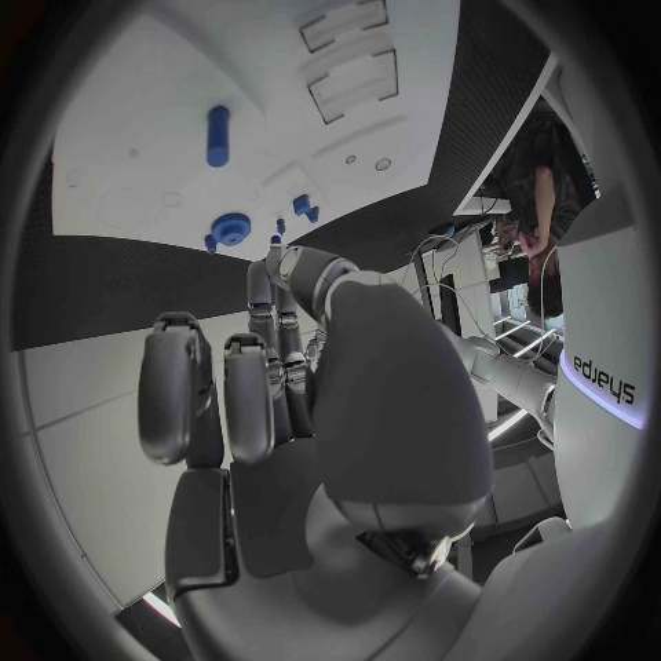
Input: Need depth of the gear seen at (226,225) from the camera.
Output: 232 mm
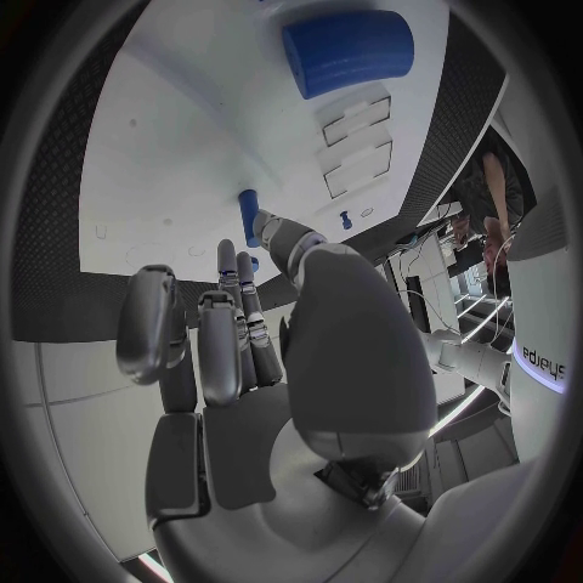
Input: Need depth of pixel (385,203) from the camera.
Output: 238 mm
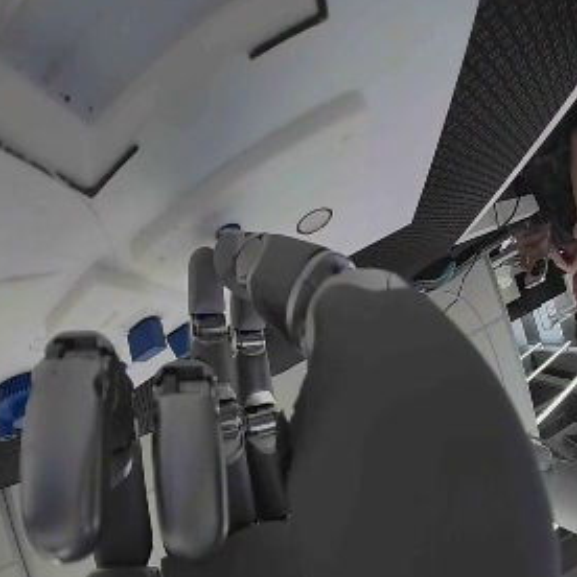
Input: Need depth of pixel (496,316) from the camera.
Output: 1108 mm
